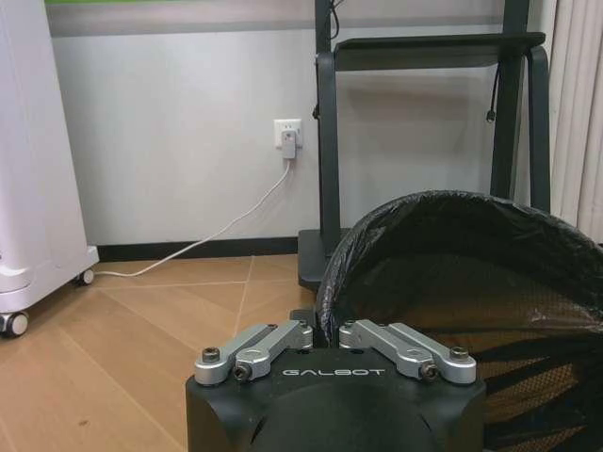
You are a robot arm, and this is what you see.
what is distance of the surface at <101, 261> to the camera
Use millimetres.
approximately 1207mm

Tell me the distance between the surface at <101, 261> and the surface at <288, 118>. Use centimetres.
approximately 76.4cm

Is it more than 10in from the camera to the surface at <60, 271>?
yes

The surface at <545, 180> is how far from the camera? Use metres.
approximately 0.897m

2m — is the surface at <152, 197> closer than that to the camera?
yes

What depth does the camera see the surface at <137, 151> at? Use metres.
approximately 1.139m

